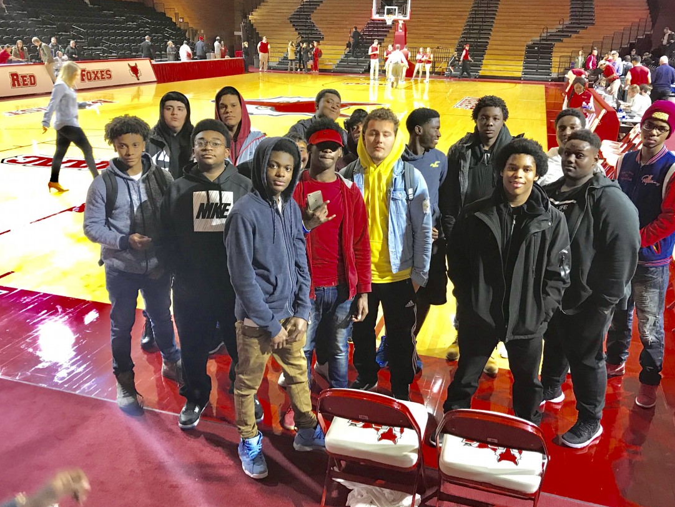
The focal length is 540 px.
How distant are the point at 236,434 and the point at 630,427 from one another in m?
2.27

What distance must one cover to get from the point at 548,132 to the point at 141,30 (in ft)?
67.1

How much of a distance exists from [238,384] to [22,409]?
5.14 feet

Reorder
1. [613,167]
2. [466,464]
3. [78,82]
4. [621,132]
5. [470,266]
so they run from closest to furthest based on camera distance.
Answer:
1. [466,464]
2. [470,266]
3. [613,167]
4. [621,132]
5. [78,82]

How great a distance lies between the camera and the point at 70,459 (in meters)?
2.88

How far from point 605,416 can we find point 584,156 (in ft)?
5.21

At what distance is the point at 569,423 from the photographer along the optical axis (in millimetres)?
3159

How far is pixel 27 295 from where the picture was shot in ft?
15.6

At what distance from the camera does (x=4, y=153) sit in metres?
9.39

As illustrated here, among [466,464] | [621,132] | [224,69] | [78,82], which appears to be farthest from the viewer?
[224,69]

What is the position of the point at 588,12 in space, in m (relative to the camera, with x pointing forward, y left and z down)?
(27.15, -12.83, -12.29)

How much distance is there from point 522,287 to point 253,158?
55.1 inches

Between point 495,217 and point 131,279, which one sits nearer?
point 495,217

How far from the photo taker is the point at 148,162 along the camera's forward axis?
310 centimetres

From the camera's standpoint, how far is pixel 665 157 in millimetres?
3195

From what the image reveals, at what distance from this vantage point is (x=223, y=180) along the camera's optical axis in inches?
112

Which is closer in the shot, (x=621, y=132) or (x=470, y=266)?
(x=470, y=266)

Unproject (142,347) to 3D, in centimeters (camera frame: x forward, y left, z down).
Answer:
(396, 143, 69)

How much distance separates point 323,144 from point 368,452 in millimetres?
1483

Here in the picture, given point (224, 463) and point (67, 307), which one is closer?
point (224, 463)

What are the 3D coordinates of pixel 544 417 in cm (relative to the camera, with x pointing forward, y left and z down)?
(321, -124, 98)

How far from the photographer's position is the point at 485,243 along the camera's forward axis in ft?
8.23

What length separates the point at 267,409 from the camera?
3.31 meters
